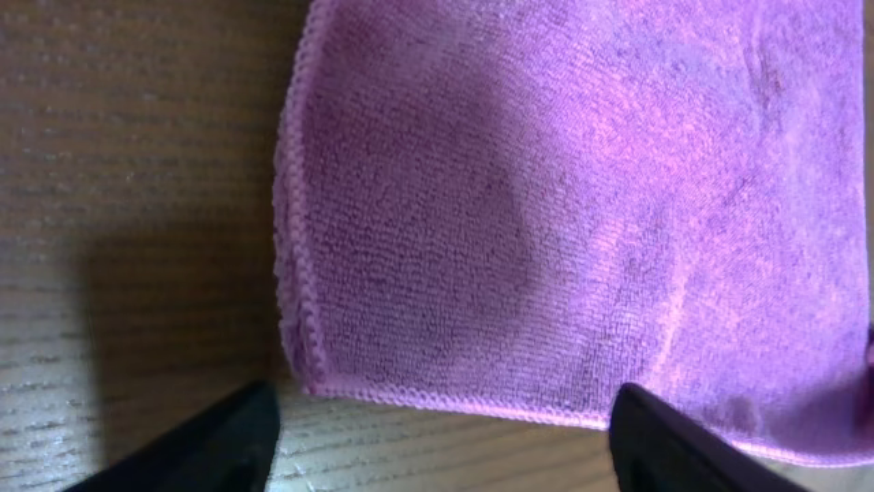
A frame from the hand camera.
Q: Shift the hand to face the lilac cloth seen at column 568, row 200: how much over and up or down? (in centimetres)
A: 3.9 cm right, 2.7 cm up.
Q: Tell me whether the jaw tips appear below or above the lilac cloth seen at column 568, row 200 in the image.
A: Below.
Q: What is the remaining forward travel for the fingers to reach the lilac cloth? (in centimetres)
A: 5.3 cm.
